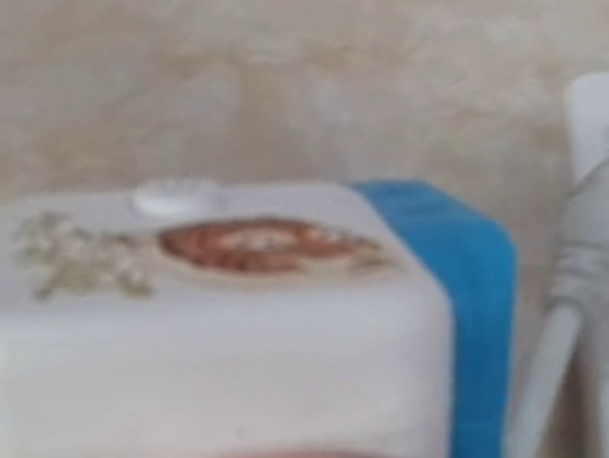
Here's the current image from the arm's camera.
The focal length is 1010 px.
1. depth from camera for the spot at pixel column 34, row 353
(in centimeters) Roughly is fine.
Estimated at 10 centimeters.
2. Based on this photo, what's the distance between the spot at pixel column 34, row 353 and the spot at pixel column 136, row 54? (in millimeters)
approx 290 millimeters
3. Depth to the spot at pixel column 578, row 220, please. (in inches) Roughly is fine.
Roughly 9 inches.
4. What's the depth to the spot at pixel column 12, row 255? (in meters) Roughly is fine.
I'd say 0.12 meters.
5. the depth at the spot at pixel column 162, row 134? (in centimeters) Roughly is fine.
It's roughly 36 centimeters from the lens.
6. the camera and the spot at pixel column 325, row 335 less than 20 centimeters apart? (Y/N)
Y
